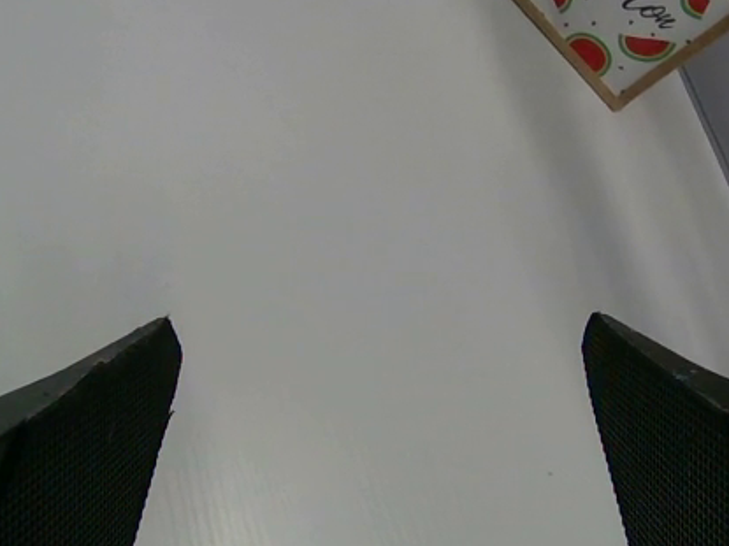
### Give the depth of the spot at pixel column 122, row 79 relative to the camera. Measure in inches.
14.3 inches.

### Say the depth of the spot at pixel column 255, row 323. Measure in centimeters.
35.6 centimeters.

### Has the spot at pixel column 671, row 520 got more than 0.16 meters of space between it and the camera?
No.

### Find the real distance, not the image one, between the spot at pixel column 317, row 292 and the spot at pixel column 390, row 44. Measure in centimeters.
20.6 centimeters.

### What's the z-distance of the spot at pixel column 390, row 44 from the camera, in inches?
19.1 inches.

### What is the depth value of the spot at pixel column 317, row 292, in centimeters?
38.2 centimeters.

